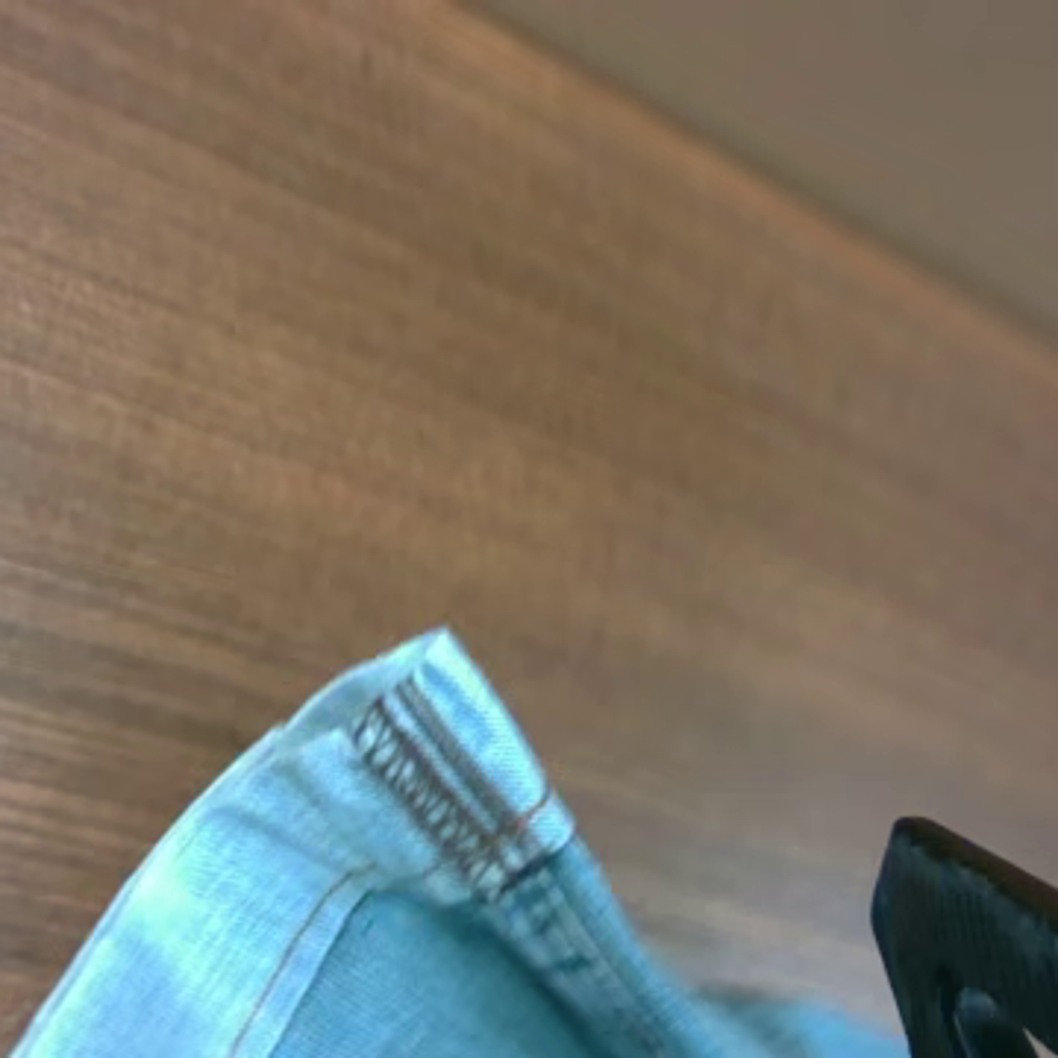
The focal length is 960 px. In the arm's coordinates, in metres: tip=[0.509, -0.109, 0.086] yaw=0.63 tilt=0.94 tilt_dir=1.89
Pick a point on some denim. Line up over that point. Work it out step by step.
Denim: pixel (368, 909)
Where the gripper would land: (220, 907)
Offset right in the picture: about 0.029 m
Offset up in the picture: about 0.001 m
Picture right, in the arm's axes = (cos(yaw), sin(yaw)) = (cos(0.63), sin(0.63)) = (0.808, 0.589)
Picture up, in the arm's axes = (-sin(yaw), cos(yaw)) = (-0.589, 0.808)
Move = offset right * picture right + offset up * picture up = 0.029 * (0.808, 0.589) + 0.001 * (-0.589, 0.808) = (0.023, 0.018) m
New position = tip + move = (0.509, -0.109) + (0.023, 0.018) = (0.532, -0.091) m
Distance to move = sqrt(0.023^2 + 0.018^2) = 0.029 m
Lined up before moving (within 0.02 m)? 0.029 >= 0.02, so no
